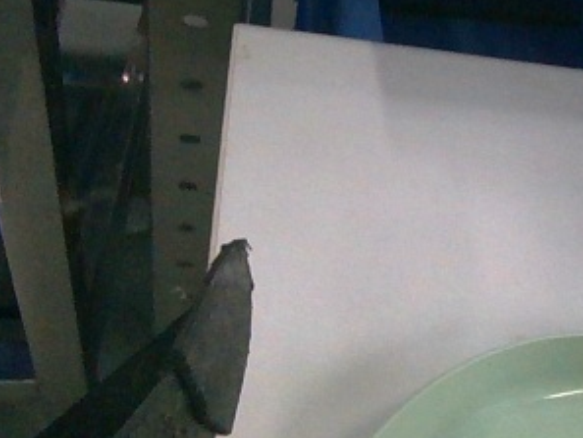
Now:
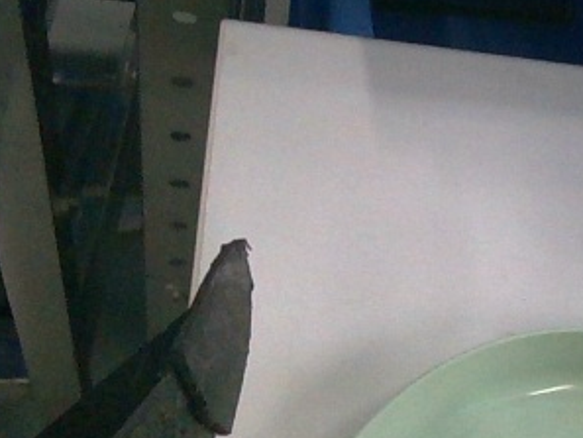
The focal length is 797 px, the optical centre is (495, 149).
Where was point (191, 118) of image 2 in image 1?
[200, 121]
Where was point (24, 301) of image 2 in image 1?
[32, 302]
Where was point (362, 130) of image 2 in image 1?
[372, 134]
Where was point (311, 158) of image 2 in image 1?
[322, 162]
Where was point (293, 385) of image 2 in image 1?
[305, 389]
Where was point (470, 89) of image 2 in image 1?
[479, 93]
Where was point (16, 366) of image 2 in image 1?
[24, 367]
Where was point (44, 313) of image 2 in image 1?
[51, 313]
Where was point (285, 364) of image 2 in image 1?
[298, 367]
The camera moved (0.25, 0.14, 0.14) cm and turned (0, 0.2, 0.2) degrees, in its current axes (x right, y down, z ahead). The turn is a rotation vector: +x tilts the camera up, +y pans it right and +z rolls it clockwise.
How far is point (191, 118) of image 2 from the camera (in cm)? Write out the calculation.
Same point in image 1: (200, 121)
Lens distortion: small
With the camera's turn undone = (200, 121) rotated by (0, -0.2, -0.2) degrees = (197, 122)
Parallax in x = 197 - 191 = 6 px, too small to triangulate
Depth ≈ 49.1 cm
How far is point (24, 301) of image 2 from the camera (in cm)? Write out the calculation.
Same point in image 1: (32, 302)
Lens distortion: small
With the camera's turn undone = (32, 302) rotated by (0, -0.2, -0.2) degrees = (29, 304)
Parallax in x = 29 - 24 = 5 px, too small to triangulate
Depth ≈ 56.7 cm
